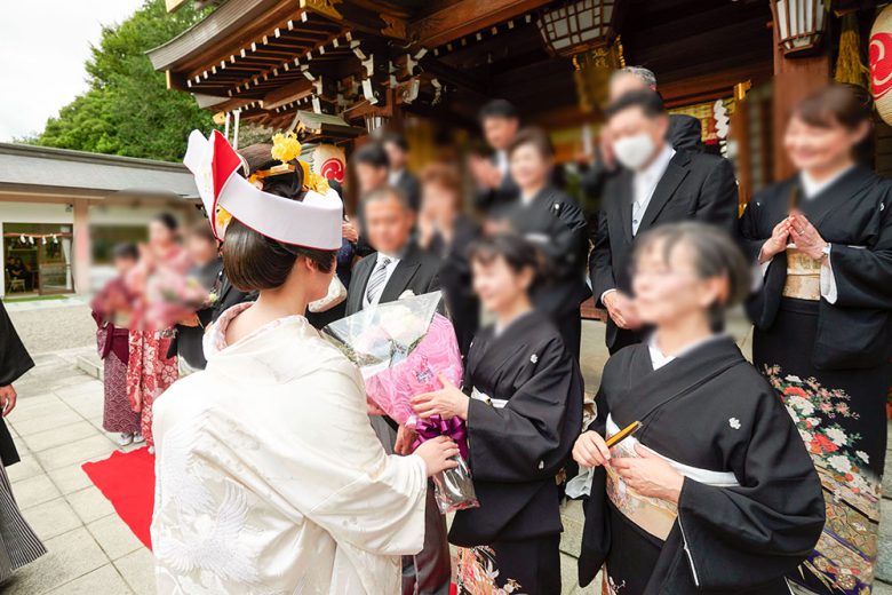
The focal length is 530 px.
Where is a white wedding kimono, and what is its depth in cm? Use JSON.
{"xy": [278, 474], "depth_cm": 133.6}
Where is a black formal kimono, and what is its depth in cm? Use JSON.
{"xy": [721, 481], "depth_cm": 126.1}
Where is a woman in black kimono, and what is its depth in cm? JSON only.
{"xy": [510, 431], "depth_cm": 151.5}
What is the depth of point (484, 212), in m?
0.982
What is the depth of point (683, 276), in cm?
81.7
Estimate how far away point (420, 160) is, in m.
1.123
